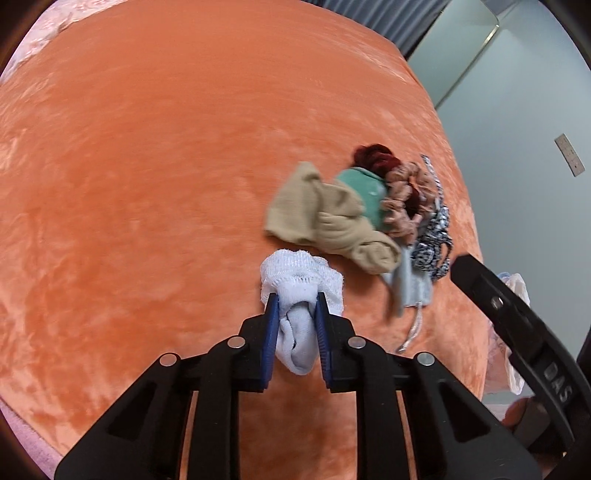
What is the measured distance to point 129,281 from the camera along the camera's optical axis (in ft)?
0.41

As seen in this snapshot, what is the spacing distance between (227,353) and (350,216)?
0.12 m

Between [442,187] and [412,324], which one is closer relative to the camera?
[412,324]

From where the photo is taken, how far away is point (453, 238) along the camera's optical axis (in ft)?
0.88

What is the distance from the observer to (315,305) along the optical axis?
116 mm

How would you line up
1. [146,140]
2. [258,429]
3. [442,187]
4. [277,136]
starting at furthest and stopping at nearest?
[442,187] → [277,136] → [146,140] → [258,429]

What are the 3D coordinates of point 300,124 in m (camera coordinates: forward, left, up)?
(0.240, -0.005, 0.134)

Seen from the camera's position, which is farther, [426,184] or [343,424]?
[426,184]

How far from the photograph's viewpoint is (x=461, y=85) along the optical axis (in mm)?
1206

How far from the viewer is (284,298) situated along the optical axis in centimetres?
11.7

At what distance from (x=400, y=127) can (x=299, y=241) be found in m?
0.31

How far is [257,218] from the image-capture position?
177 mm

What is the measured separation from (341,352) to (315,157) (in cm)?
19.8

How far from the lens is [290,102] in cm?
25.2

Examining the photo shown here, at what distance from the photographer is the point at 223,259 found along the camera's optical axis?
156mm

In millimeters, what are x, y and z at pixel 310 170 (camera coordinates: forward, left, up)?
(160, -10, 51)

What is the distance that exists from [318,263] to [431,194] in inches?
5.42

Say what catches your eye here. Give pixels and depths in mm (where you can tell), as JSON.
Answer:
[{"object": "grey drawstring pouch", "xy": [412, 284]}, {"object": "leopard-print scrunchie", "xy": [432, 243], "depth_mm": 194}, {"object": "white sock", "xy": [295, 291], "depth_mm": 118}, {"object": "orange blanket", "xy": [147, 166], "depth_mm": 157}, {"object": "tan sock", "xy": [328, 221], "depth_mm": 153}, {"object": "pink scrunchie", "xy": [402, 199], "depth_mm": 172}]
